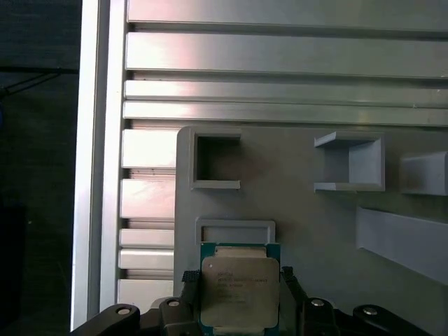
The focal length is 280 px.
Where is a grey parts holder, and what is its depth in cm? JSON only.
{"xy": [353, 154], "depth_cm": 21.0}
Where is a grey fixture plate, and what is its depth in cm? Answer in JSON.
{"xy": [277, 164], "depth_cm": 21.7}
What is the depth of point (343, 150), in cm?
21.7
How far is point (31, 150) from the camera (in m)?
1.09
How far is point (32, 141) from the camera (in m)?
1.09
